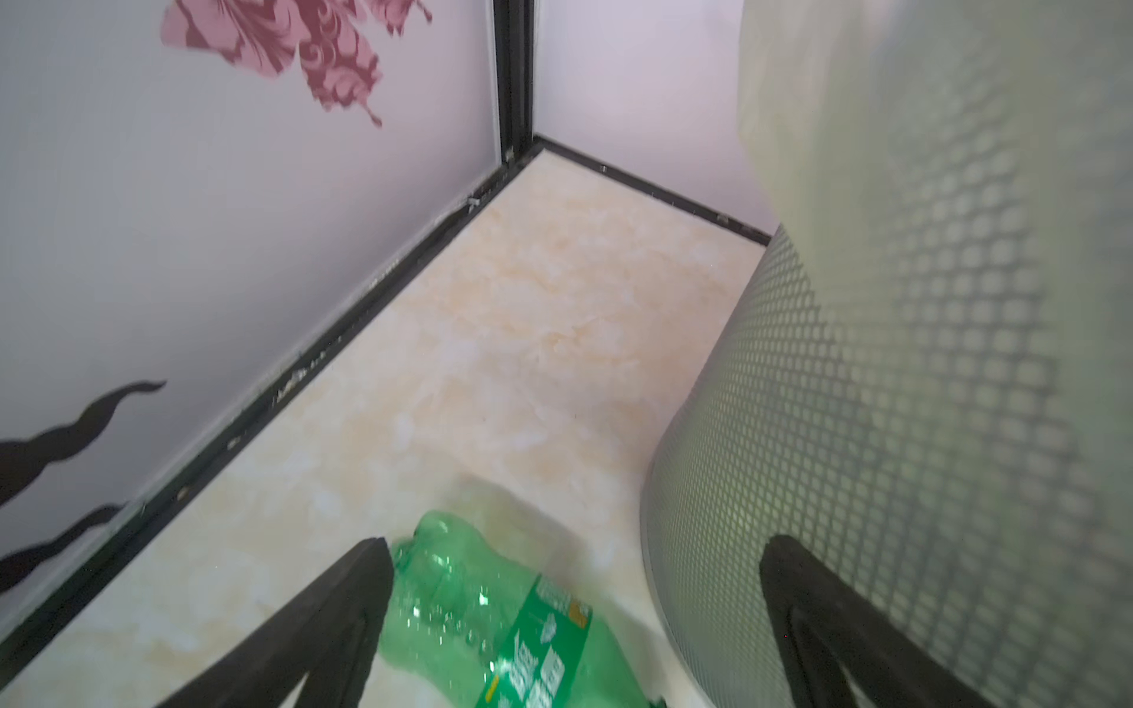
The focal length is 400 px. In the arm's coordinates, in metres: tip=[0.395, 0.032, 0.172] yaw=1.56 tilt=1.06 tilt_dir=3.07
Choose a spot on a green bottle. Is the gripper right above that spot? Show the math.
Green bottle: pixel (490, 618)
Going straight down, the gripper lands at: (545, 593)
Error right in the image ≈ -0.024 m
Error up in the image ≈ -0.009 m
Image right, in the arm's axes = (cos(yaw), sin(yaw)) = (cos(1.56), sin(1.56)) = (0.011, 1.000)
Image up, in the arm's axes = (-sin(yaw), cos(yaw)) = (-1.000, 0.011)
Move = error right × image right + error up × image up = -0.024 × (0.011, 1.000) + (-0.009) × (-1.000, 0.011) = (0.009, -0.024) m
Target = tip + move = (0.395, 0.032) + (0.009, -0.024) = (0.404, 0.008) m
Distance to move = √(0.009² + (-0.024)²) = 0.026 m
Lined up (within 0.02 m)? 0.026 ≥ 0.02, so no
